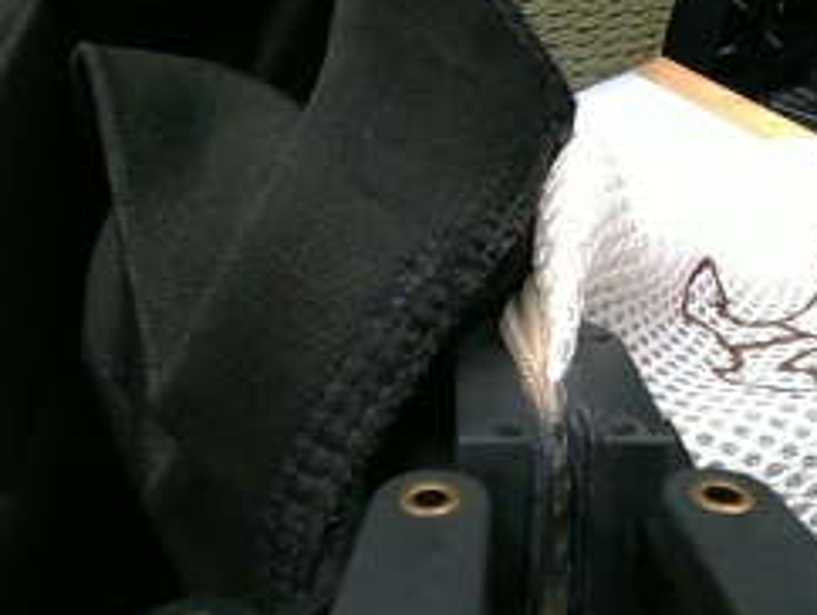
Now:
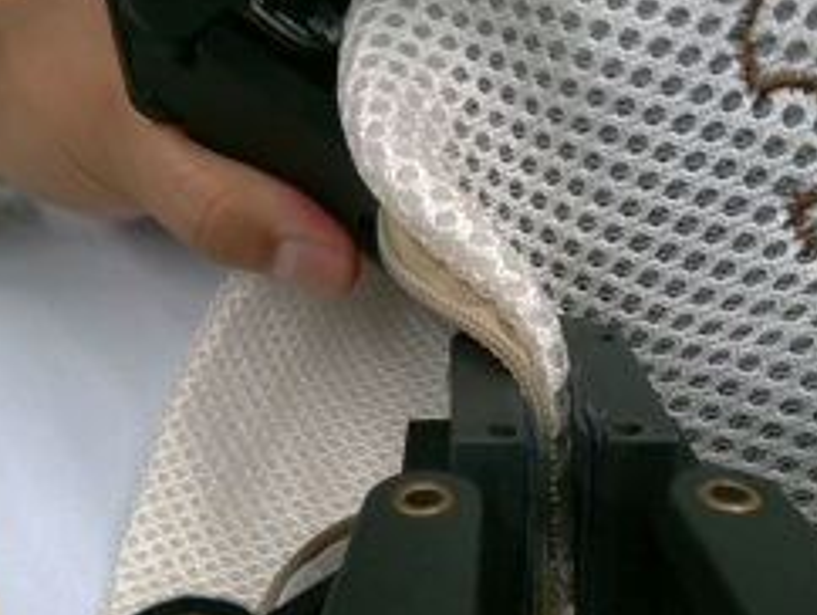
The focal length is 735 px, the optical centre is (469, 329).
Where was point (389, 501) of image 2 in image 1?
on the gripper
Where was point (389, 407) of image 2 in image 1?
out of view
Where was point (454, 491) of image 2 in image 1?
on the gripper
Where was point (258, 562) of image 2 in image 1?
out of view
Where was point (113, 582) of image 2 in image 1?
out of view
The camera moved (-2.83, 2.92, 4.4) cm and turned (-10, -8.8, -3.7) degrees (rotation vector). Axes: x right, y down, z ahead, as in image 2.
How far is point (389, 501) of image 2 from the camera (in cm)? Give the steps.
Match in image 1: it moves with the camera, so can't triangulate
Depth by eye ≈ 7.0 cm
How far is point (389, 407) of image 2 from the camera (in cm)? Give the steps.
Match in image 1: out of view, so can't triangulate
Depth by eye ≈ 17.6 cm
